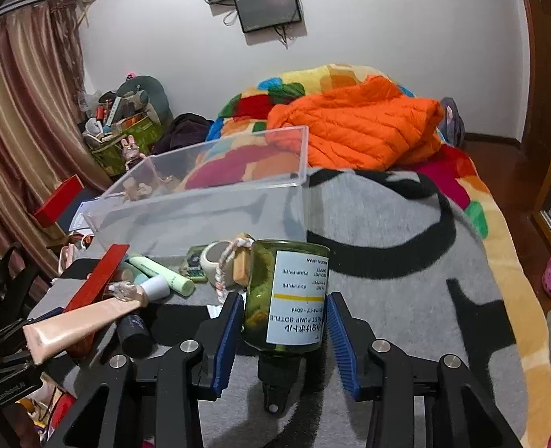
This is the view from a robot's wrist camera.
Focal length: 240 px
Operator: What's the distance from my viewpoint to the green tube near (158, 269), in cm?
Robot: 21.6
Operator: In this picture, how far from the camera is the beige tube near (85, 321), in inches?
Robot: 5.2
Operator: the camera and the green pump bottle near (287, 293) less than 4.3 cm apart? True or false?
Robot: False
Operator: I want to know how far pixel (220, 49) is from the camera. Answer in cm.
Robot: 140.7
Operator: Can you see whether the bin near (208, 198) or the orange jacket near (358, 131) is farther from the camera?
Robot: orange jacket
